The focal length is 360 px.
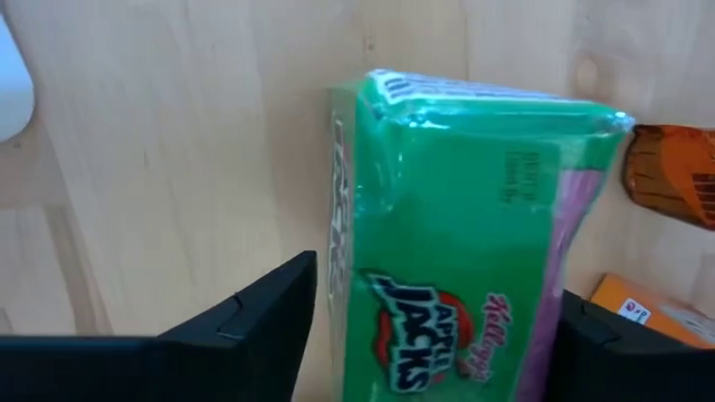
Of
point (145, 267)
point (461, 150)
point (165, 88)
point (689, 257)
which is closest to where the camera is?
point (461, 150)

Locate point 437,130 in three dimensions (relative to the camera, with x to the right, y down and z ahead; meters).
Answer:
(0.010, -0.010, 0.049)

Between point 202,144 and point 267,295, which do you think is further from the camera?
point 202,144

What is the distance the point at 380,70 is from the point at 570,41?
0.089 meters

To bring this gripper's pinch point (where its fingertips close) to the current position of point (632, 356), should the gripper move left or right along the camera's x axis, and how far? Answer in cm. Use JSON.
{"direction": "right", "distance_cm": 2.9}

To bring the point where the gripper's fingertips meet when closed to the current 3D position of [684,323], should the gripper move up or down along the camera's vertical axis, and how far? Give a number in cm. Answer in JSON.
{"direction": "down", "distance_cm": 3.6}

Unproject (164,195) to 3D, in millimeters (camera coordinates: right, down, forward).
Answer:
(-92, -4, 169)

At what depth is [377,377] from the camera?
0.061 metres

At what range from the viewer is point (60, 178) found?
163mm

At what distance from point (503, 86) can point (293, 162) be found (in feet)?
0.342

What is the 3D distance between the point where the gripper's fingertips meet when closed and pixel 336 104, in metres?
0.083

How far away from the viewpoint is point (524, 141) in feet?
0.163

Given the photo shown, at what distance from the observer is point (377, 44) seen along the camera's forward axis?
15.7 centimetres

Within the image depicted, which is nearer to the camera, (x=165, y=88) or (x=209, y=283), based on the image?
(x=165, y=88)

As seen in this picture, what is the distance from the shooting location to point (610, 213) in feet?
0.632

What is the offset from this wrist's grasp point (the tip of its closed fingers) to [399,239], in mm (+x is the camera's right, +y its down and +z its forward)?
(-4, -14, -56)

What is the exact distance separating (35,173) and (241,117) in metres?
0.097

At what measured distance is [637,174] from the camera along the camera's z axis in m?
0.176

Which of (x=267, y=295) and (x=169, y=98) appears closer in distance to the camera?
(x=267, y=295)

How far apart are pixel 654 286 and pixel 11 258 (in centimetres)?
34.2

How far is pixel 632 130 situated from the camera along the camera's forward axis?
175mm

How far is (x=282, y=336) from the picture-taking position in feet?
0.246

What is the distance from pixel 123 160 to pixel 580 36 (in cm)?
21.6

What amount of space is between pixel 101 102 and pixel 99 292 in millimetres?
94

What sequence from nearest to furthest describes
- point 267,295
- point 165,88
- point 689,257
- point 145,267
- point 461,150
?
1. point 461,150
2. point 267,295
3. point 165,88
4. point 145,267
5. point 689,257

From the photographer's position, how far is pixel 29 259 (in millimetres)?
173

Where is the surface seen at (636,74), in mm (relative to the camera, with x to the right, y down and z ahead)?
(132, -62, 171)
